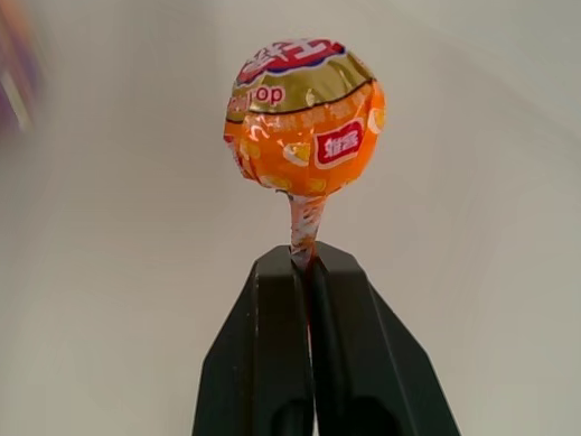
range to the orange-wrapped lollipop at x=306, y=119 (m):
0.076
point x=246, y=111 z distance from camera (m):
0.080
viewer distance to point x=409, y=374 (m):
0.064
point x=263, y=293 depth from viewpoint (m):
0.073
